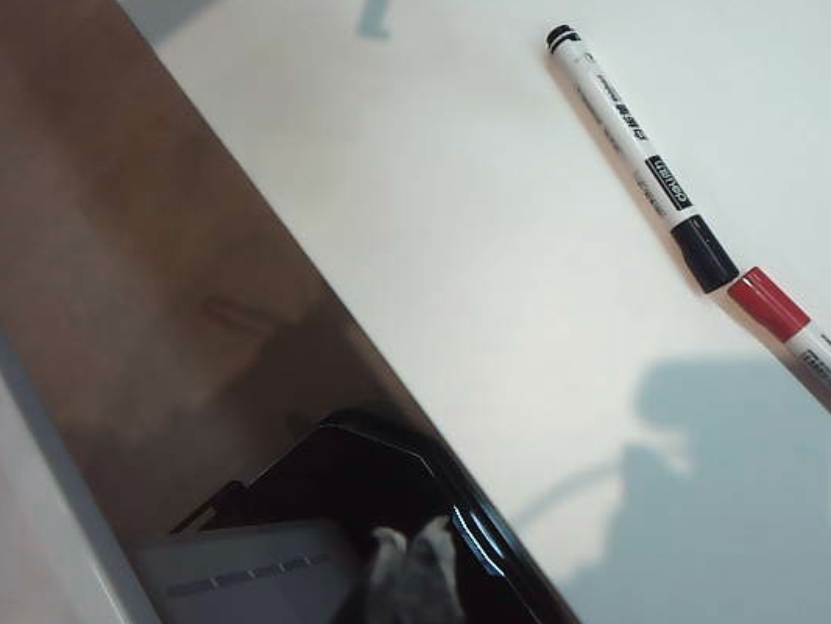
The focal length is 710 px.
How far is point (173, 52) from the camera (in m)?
0.407
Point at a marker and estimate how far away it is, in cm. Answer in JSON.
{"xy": [707, 258], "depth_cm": 30.3}
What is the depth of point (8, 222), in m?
1.450
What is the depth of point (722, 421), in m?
0.300
